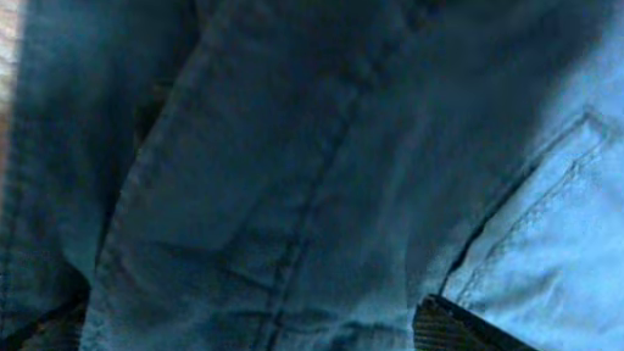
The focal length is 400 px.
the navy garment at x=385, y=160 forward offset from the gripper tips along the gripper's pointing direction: 3cm
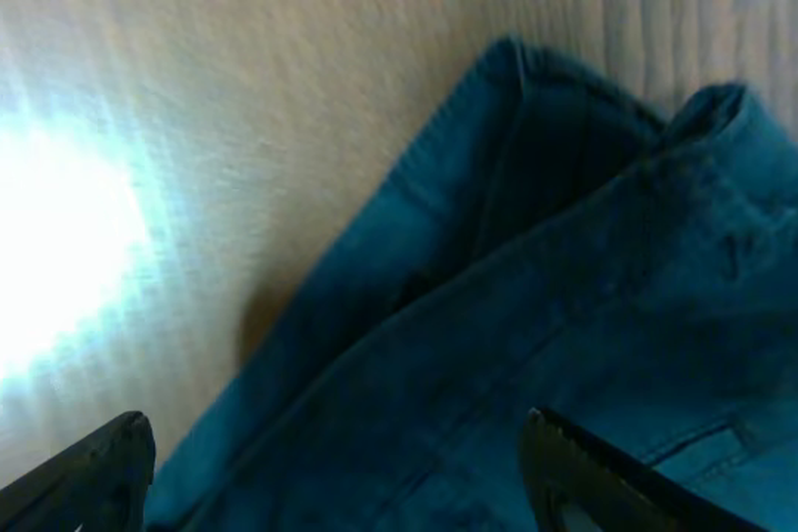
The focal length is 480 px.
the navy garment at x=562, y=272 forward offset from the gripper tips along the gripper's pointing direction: 6cm
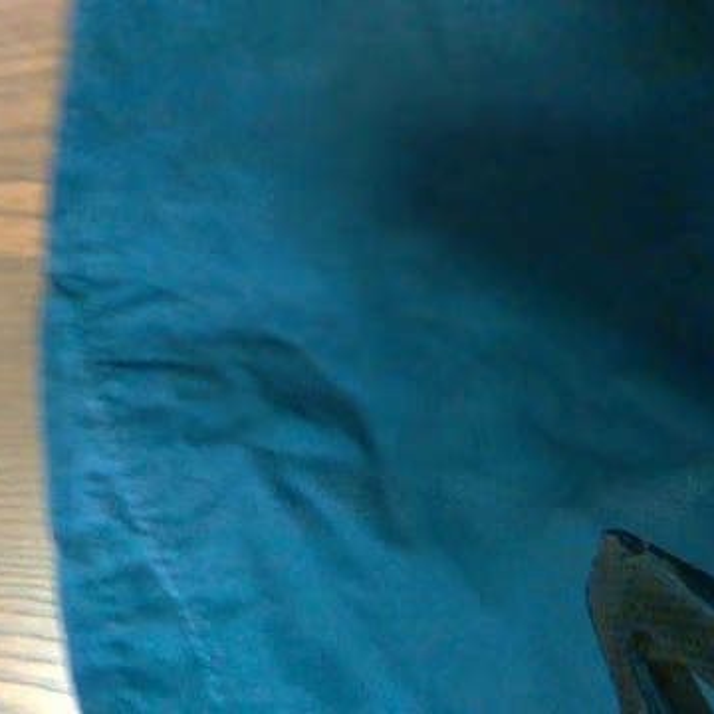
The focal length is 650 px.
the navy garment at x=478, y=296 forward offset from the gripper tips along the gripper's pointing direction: 13cm
